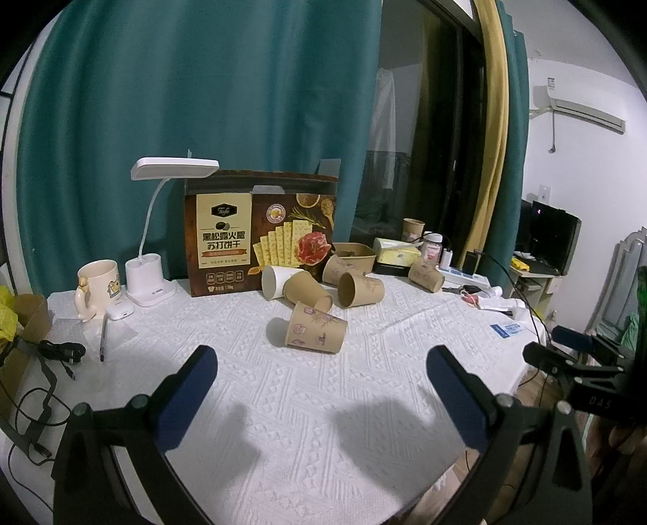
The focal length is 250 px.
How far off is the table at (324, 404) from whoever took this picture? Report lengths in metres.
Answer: 0.287 metres.
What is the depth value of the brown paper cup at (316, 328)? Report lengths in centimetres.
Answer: 35.6 centimetres.
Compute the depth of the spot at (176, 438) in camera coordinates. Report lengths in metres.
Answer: 0.064 metres.
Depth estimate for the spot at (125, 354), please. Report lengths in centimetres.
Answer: 28.3 centimetres.
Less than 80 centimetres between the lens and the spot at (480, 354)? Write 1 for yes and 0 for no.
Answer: 1
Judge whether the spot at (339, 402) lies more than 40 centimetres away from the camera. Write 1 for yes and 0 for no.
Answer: 0
